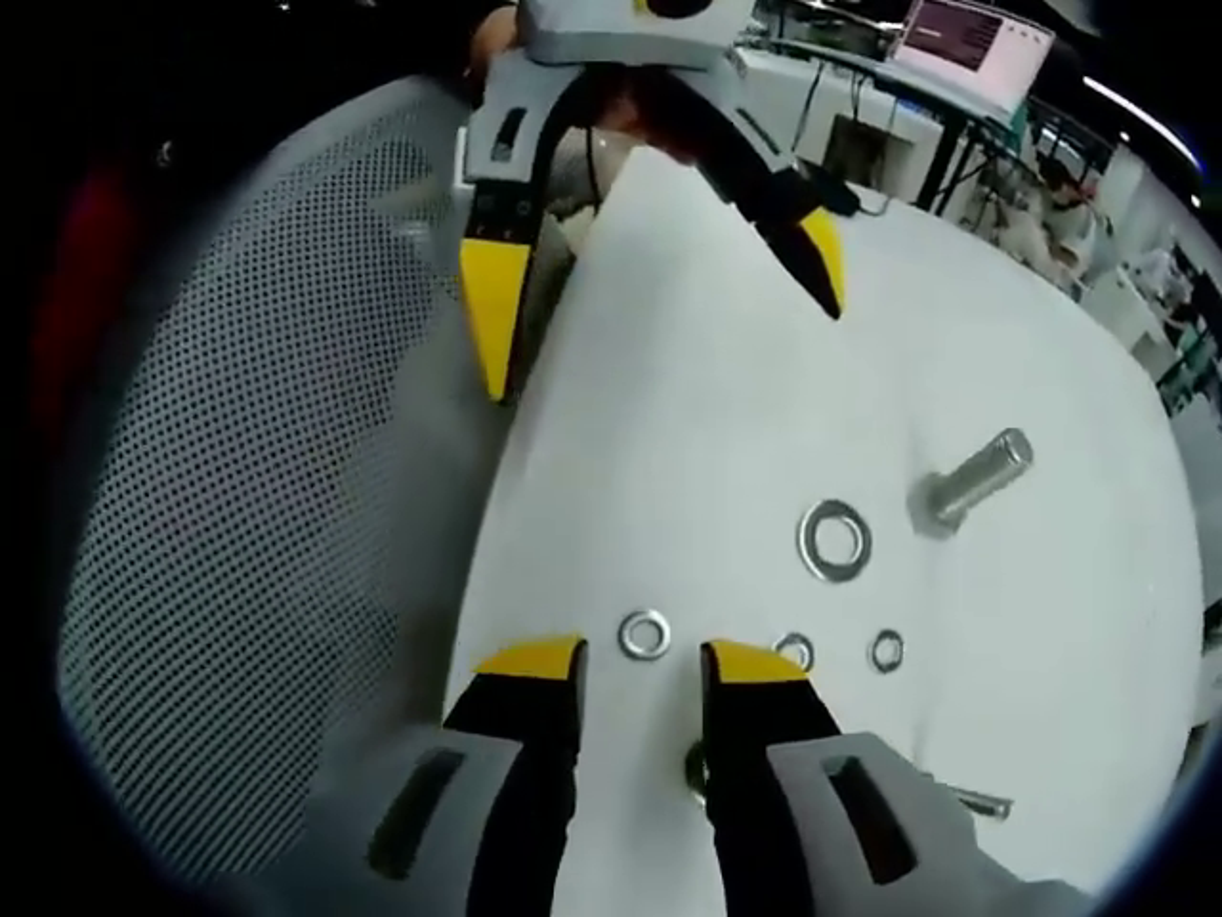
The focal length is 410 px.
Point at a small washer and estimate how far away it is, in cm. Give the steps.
Pixel: (646, 633)
Edges: (617, 636), (671, 636)
Size in the image = 671 − 617 = 54 px
Actual size ≈ 2.0 cm
Depth = focal length × actual size ÷ size in the image = 410 × 2.0 ÷ 54 = 15.2 cm
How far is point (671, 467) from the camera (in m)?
0.17
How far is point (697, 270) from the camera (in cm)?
23.1
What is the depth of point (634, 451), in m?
0.17
